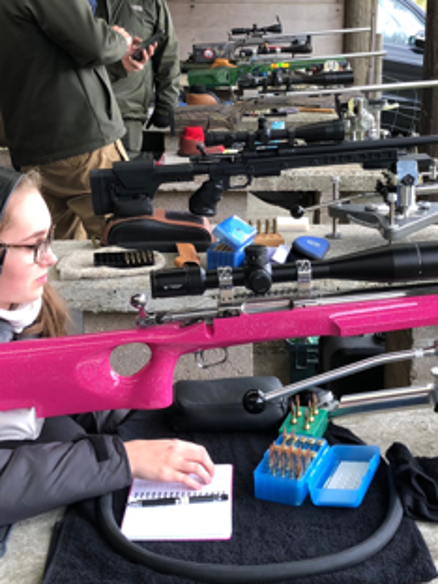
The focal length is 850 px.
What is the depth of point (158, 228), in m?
3.01
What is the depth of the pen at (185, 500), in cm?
158.1
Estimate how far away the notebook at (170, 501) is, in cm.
155.2
